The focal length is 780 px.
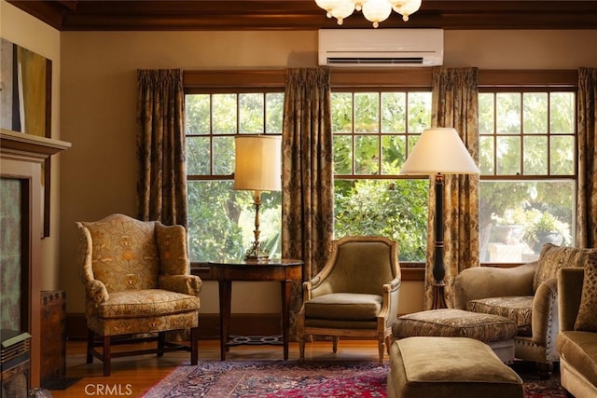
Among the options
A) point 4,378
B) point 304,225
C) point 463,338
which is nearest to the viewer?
point 4,378

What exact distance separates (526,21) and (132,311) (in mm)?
4160

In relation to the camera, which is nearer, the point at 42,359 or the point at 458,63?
the point at 42,359

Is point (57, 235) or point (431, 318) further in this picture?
point (57, 235)

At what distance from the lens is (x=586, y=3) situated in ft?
22.1

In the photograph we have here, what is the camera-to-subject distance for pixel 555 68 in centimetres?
688

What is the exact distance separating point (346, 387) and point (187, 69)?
3.34 metres

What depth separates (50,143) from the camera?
3303mm

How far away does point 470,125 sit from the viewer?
6781mm

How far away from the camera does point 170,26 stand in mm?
6973

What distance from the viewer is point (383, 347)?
5.65m

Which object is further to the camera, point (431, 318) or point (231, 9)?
point (231, 9)

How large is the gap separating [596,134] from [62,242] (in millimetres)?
4768

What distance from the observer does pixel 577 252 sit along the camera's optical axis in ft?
17.8

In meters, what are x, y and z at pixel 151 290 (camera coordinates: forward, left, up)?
(5.86, 1.10, -0.68)

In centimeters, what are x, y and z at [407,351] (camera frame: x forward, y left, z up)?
(405, -56, -79)

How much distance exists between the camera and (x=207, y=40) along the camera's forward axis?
700 cm

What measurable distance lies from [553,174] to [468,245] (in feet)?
3.34

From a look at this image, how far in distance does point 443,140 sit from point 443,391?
2693mm

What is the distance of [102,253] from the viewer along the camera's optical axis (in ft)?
19.3

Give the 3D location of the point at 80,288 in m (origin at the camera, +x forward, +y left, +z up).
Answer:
(7.04, 1.95, -0.80)

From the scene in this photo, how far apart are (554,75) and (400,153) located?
1.49 m

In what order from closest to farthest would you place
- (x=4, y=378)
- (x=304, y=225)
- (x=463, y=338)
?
(x=4, y=378) → (x=463, y=338) → (x=304, y=225)
